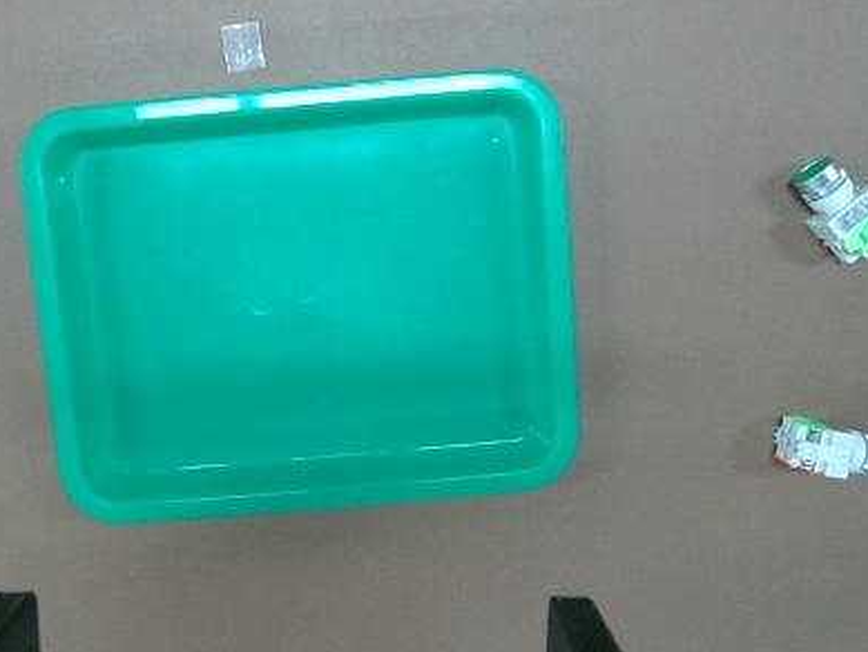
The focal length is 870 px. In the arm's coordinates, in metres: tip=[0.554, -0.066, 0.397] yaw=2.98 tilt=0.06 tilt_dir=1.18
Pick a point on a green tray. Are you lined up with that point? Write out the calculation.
Green tray: pixel (302, 304)
Where the gripper would land: (343, 295)
Offset right in the image: about -0.027 m
Offset up in the image: about -0.006 m
Image right, in the arm's axes = (cos(yaw), sin(yaw)) = (cos(2.98), sin(2.98)) = (-0.987, 0.161)
Image up, in the arm's axes = (-sin(yaw), cos(yaw)) = (-0.161, -0.987)
Move = offset right * image right + offset up * image up = -0.027 * (-0.987, 0.161) + (-0.006) * (-0.161, -0.987) = (0.028, 0.002) m
New position = tip + move = (0.554, -0.066) + (0.028, 0.002) = (0.582, -0.064) m
Distance to move = sqrt(0.028^2 + 0.002^2) = 0.028 m
Lined up (within 0.02 m)? 0.028 >= 0.02, so no
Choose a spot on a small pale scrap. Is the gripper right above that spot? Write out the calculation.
Small pale scrap: pixel (242, 43)
Where the gripper would land: (343, 295)
Offset right in the image: about -0.061 m
Offset up in the image: about 0.162 m
Image right, in the arm's axes = (cos(yaw), sin(yaw)) = (cos(2.98), sin(2.98)) = (-0.987, 0.161)
Image up, in the arm's axes = (-sin(yaw), cos(yaw)) = (-0.161, -0.987)
Move = offset right * image right + offset up * image up = -0.061 * (-0.987, 0.161) + 0.162 * (-0.161, -0.987) = (0.034, -0.170) m
New position = tip + move = (0.554, -0.066) + (0.034, -0.170) = (0.588, -0.236) m
Distance to move = sqrt(0.034^2 + (-0.170)^2) = 0.173 m
Lined up (within 0.02 m)? 0.173 >= 0.02, so no
